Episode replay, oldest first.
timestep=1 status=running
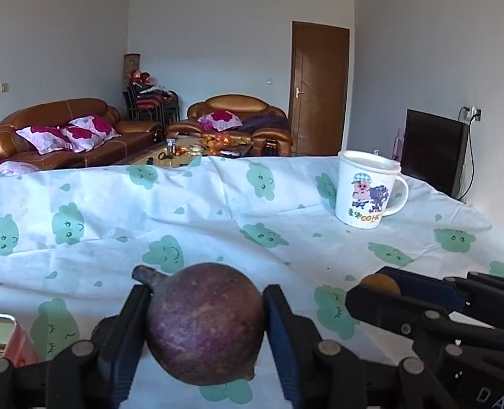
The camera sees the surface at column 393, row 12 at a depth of 8 ft.
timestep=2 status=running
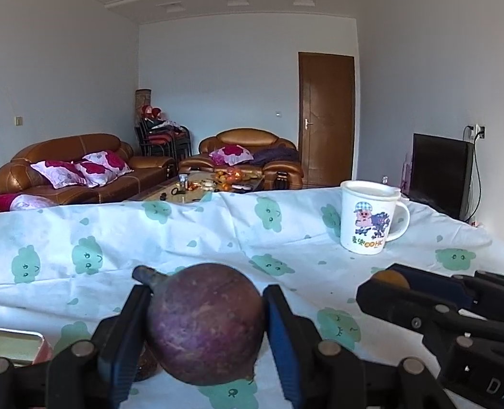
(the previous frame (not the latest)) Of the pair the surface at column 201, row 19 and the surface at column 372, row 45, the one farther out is the surface at column 201, row 19.
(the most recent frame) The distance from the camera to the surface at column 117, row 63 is 12 ft.
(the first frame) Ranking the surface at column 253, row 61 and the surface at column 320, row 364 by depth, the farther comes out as the surface at column 253, row 61.
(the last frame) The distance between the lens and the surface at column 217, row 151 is 12 ft.
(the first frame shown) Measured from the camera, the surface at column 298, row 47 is 13 ft away.
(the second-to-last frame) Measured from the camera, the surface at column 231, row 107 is 13 ft away.
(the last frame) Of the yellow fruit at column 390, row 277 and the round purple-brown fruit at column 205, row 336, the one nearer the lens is the round purple-brown fruit.
